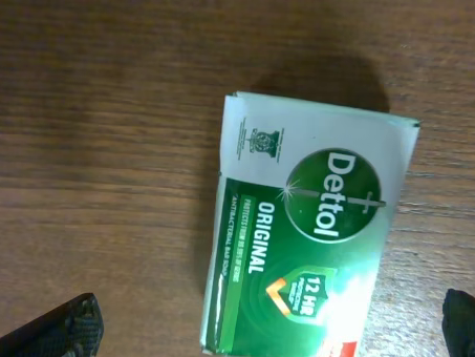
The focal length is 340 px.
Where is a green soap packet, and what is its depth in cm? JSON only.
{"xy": [316, 156], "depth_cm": 9.7}
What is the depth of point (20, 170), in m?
0.13
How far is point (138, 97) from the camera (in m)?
0.12
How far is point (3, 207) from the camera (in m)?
0.14
